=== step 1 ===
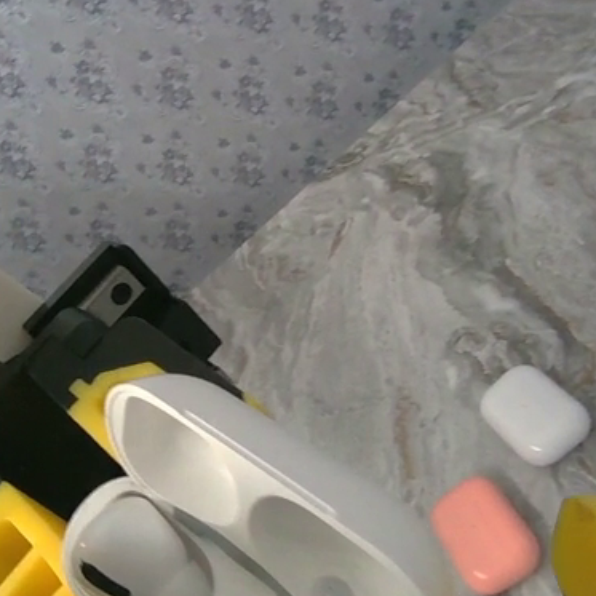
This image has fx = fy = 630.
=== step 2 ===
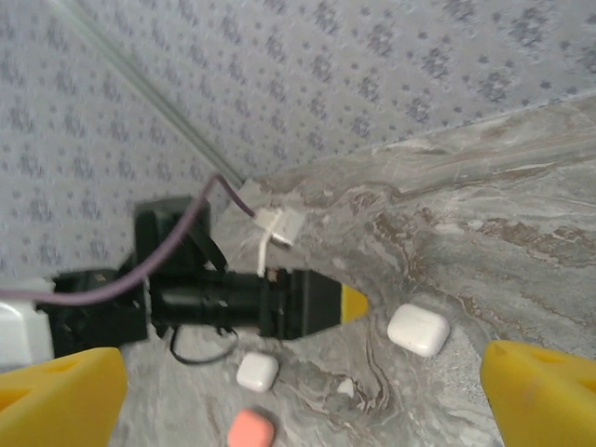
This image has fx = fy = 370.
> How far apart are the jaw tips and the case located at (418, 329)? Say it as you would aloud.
Two hundred ninety-four millimetres.
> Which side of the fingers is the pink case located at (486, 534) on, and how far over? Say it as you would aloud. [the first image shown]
Right: one hundred thirty-one millimetres.
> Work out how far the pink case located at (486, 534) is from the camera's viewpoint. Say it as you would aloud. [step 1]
Three hundred thirty-two millimetres.
